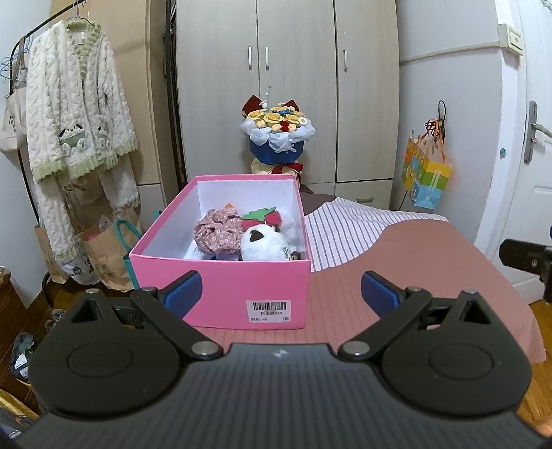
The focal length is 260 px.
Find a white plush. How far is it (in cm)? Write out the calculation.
Position in the image: (271, 247)
Edges: (240, 242), (287, 242)
Span in pixels = 287 − 240 = 47 px
Physical span ≈ 6.5 cm
Distance from the camera = focal length × physical span ÷ span in pixels = 260 × 6.5 ÷ 47 = 36.0 cm
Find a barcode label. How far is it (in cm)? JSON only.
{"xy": [259, 311], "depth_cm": 27.8}
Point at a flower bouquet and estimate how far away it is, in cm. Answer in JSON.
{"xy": [278, 131], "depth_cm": 82.7}
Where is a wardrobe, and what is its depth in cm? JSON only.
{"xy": [328, 55], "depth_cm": 96.6}
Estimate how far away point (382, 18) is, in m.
0.900
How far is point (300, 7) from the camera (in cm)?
85.1
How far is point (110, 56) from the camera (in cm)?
78.6
